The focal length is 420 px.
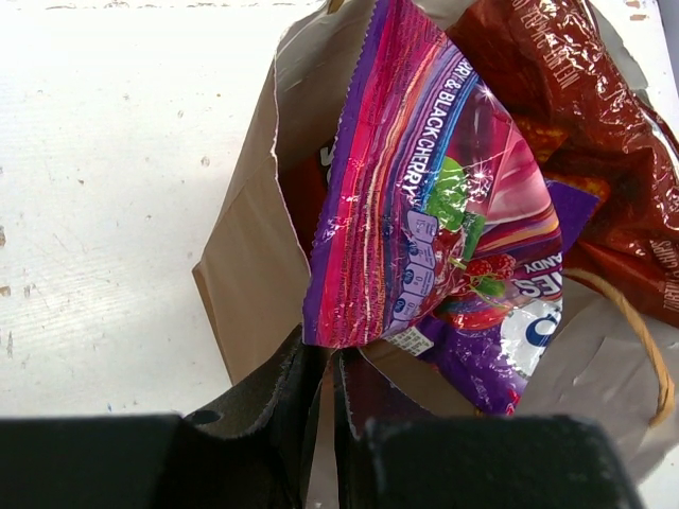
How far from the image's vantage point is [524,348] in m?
0.17

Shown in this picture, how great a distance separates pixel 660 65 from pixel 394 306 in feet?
2.18

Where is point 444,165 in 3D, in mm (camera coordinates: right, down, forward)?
(30, -28, 127)

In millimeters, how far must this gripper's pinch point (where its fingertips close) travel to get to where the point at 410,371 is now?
55

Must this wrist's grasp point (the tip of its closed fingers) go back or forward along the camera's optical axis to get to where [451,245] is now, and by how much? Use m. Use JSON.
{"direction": "back", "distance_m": 0.019}

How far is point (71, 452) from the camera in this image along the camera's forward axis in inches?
1.22

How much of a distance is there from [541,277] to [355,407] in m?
0.11

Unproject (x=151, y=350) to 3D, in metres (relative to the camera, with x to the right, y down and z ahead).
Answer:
(-0.159, 0.075, 0.335)

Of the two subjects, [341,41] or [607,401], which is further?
[607,401]

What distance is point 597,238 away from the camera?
0.19 m

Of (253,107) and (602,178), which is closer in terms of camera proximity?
(602,178)

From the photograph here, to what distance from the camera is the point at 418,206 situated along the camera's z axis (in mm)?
124

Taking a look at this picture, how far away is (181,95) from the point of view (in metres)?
0.36

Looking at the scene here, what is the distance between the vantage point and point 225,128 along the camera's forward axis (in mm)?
368

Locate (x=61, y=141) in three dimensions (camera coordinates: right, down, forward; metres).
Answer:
(-0.228, -0.093, 0.327)

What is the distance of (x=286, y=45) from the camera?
0.467 feet

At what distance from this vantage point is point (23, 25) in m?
0.33

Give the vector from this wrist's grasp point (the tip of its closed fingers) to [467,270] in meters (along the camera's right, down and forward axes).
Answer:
(0.054, -0.019, 0.009)

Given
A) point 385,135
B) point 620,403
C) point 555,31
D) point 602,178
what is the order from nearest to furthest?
point 385,135 < point 555,31 < point 602,178 < point 620,403

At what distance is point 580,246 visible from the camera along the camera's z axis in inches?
7.92

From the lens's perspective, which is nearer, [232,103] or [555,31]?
[555,31]

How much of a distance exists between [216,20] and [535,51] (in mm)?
320

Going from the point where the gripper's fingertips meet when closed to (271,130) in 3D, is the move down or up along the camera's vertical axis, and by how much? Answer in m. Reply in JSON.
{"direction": "up", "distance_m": 0.069}

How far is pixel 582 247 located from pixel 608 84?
7.8 cm

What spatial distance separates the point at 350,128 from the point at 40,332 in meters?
0.32

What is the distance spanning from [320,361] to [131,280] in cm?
27.0

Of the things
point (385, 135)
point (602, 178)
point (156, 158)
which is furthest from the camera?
point (156, 158)
